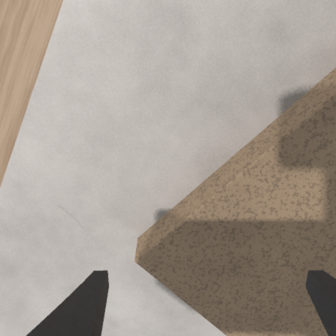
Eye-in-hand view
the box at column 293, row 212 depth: 0.185 m
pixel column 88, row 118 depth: 0.191 m
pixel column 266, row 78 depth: 0.182 m
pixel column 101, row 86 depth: 0.184 m
